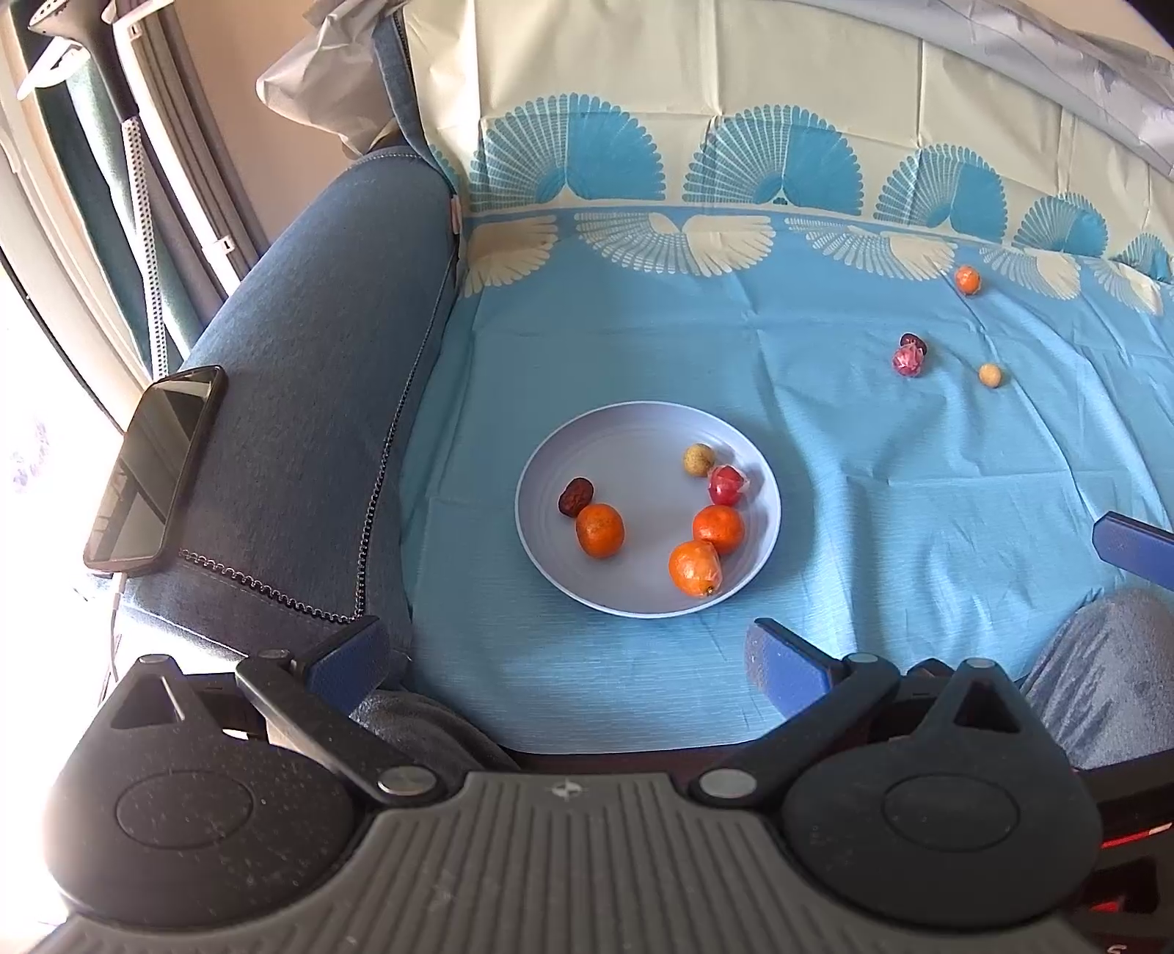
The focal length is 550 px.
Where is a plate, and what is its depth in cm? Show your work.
Location: (632, 595)
Edge pixels: (514, 509), (780, 509)
Size in the image = 780 − 514 = 266 px
Real size ≈ 19.9 cm
Depth = focal length × real size / size in the image = 550 × 19.9 / 266 = 41.1 cm
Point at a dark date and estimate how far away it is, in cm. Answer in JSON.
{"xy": [574, 496], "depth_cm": 41.6}
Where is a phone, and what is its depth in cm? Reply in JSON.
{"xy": [151, 470], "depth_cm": 27.1}
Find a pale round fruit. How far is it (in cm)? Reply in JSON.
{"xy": [698, 459], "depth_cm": 42.4}
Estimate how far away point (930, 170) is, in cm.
58.7
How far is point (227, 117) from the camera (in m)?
0.686
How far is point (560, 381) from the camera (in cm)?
52.1
